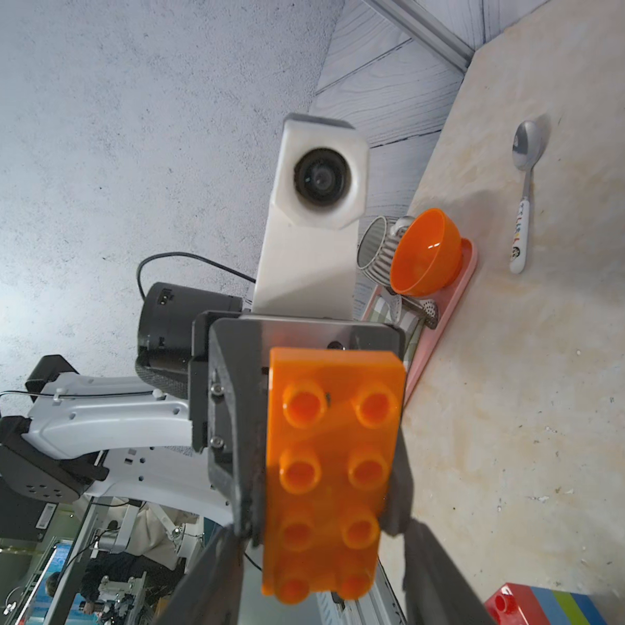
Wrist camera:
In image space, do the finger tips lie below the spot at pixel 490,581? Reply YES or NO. NO.
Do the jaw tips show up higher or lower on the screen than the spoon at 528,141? In the frame, the jaw tips appear lower than the spoon at 528,141.
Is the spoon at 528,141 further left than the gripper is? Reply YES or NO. NO
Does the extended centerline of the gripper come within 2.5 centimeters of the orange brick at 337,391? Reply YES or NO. NO
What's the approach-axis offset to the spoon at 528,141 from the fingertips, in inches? Counting only the direction the gripper points, the spoon at 528,141 is ahead of the jaw tips by 14.8 inches.
